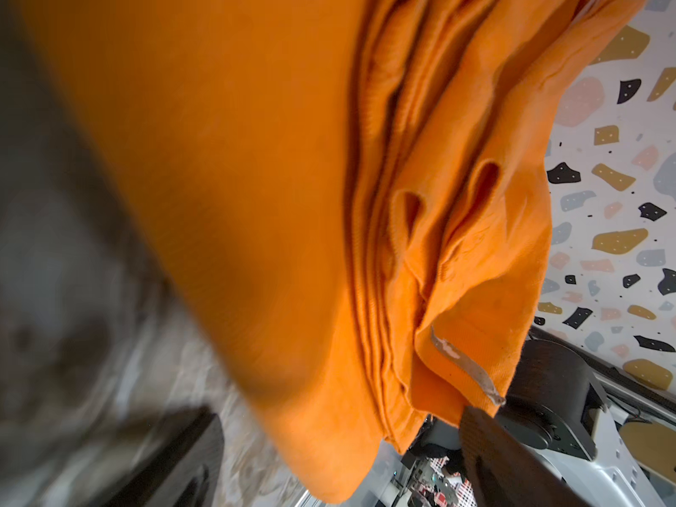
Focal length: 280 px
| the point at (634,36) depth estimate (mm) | 324 |
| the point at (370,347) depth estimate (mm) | 118 |
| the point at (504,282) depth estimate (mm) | 175 |
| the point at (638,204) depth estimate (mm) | 393 |
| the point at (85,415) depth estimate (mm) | 61 |
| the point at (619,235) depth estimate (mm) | 423 |
